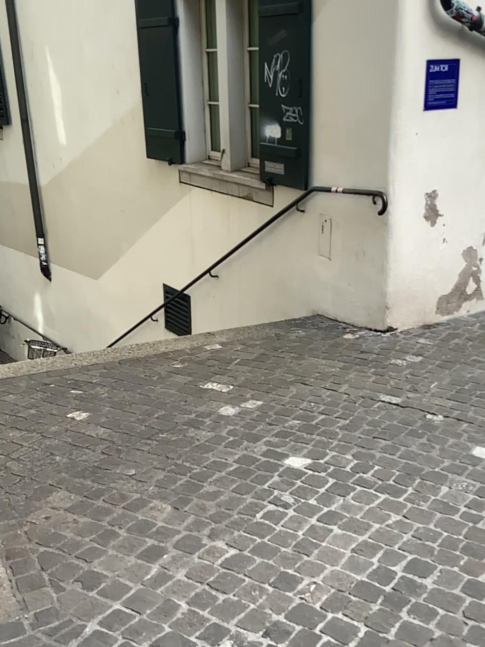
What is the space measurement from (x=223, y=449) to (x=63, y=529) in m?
0.86

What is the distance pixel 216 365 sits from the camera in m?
4.60

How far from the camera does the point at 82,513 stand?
3.05 meters

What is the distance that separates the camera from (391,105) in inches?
191

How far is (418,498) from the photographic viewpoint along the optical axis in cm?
309

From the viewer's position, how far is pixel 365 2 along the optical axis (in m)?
5.03

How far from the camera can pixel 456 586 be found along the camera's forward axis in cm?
254

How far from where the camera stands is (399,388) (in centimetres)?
414

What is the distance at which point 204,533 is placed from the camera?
113 inches

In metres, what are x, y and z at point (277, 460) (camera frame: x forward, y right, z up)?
(3.42, 0.15, -0.59)

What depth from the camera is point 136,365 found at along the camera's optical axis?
4.67 m

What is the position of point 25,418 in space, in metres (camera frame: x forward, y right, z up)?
(3.97, -1.06, -0.47)

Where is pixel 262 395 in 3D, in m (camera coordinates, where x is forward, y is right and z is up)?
(4.12, 0.10, -0.37)
